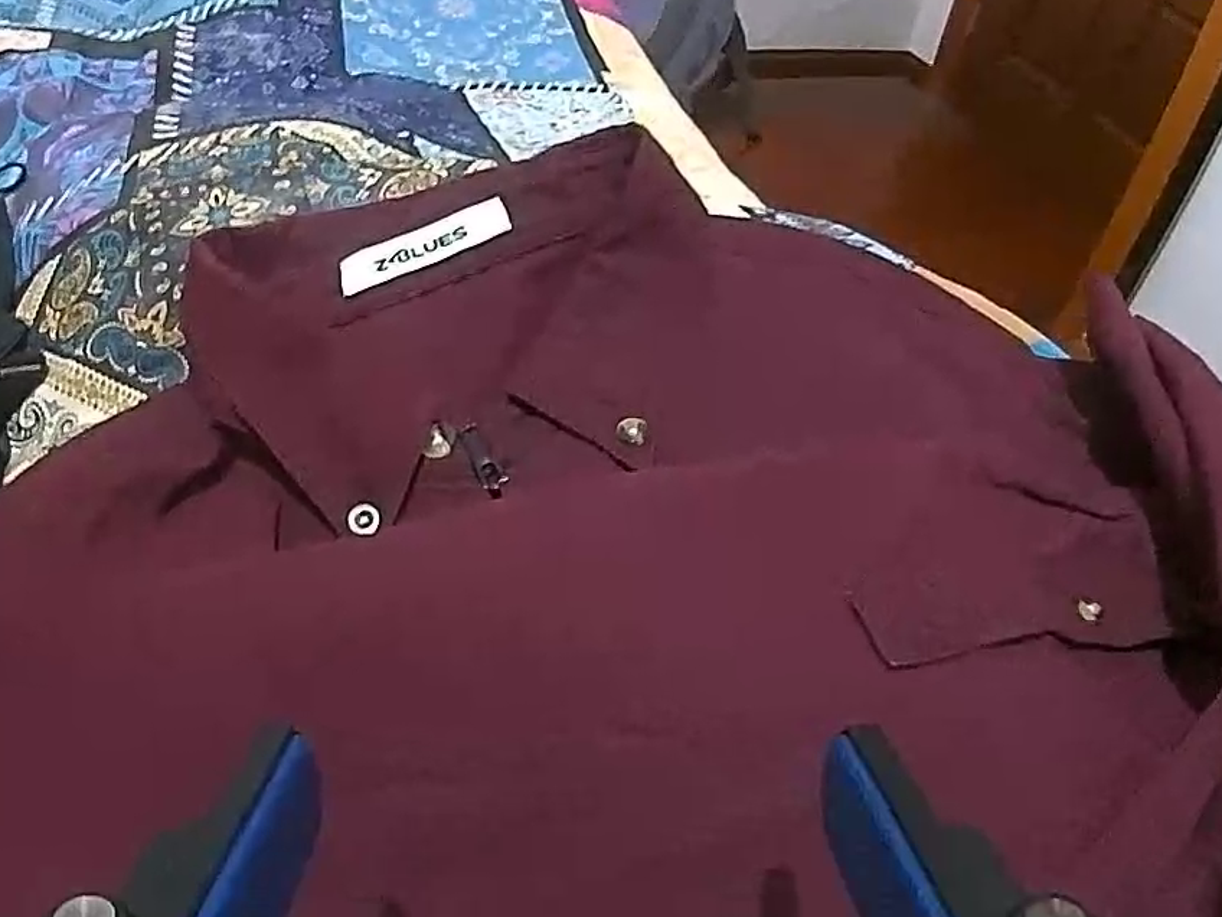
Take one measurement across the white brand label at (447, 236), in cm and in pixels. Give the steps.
Real span ~ 6.5 cm
Edges: (340, 279), (508, 213)
Span in the image = sqrt((508 - 340)**2 + (279 - 213)**2) = 180 px
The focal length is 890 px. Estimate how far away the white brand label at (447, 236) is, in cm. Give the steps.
Depth = focal length * real span / span in the image = 890 * 6.5 / 180 = 32.1 cm
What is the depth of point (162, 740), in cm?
21.3
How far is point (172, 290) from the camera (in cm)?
31.5
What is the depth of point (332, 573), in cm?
24.8
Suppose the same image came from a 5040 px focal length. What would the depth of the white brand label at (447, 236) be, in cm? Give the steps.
Depth = focal length * real span / span in the image = 5040 * 6.5 / 180 = 182.0 cm
